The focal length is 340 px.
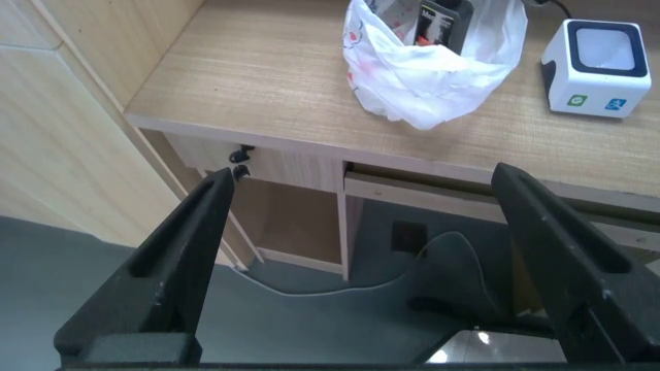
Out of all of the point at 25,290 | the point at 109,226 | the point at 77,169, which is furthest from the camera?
the point at 25,290

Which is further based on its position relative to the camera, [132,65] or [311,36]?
[311,36]

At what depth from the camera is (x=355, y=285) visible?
41.47 inches

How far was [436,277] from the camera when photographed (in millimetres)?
1051

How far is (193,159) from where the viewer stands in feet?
1.903

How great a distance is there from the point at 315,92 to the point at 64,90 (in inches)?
13.15

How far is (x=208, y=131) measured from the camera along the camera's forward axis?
1.549 ft

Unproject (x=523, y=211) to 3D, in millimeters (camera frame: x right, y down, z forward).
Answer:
(64, 7, 108)

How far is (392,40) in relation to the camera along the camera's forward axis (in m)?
0.370

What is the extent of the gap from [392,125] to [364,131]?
39 mm

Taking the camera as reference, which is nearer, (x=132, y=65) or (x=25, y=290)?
(x=132, y=65)

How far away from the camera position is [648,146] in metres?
0.424

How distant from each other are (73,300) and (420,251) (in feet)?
3.727

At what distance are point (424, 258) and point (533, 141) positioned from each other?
709 millimetres

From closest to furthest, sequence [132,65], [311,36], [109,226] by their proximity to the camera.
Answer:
[132,65]
[311,36]
[109,226]

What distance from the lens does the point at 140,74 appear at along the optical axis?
1.676ft

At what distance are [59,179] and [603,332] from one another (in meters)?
0.917

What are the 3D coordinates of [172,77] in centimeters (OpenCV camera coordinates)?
(-23.7, -17.6, 52.0)

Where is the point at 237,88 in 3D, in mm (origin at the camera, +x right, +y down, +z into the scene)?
(-132, -154, 501)

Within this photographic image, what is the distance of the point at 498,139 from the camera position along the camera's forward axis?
1.430 feet

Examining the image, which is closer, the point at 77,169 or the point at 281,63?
the point at 281,63

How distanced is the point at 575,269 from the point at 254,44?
1.865 feet

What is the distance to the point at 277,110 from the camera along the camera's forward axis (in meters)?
0.474
